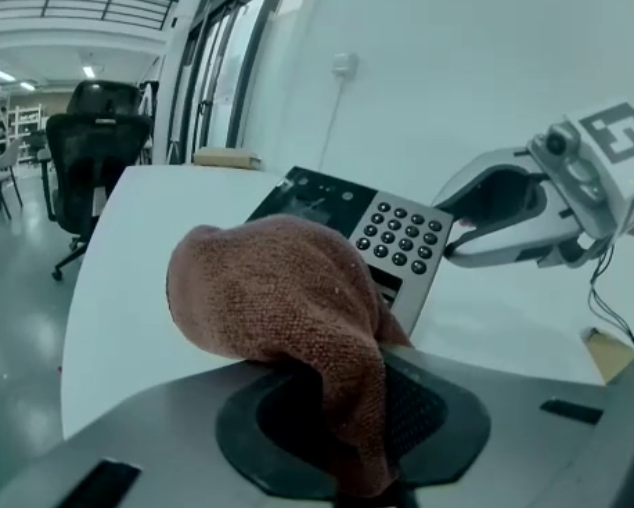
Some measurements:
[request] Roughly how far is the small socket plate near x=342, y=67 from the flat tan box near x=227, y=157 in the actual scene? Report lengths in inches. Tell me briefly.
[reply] The distance is about 23.9 inches.
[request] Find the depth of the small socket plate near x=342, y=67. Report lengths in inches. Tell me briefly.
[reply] Its depth is about 23.8 inches.
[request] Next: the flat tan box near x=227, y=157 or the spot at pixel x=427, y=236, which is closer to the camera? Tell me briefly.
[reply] I'd say the spot at pixel x=427, y=236.
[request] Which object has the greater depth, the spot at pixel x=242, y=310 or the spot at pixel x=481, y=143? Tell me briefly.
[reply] The spot at pixel x=481, y=143 is further.
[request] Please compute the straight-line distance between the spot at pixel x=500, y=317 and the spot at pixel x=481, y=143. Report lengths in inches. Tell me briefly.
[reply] ~17.4 inches
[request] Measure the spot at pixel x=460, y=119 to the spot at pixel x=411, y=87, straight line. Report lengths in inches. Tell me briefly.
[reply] The distance is about 7.4 inches.
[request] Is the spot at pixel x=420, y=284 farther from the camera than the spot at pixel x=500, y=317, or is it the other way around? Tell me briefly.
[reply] Looks like the spot at pixel x=500, y=317.
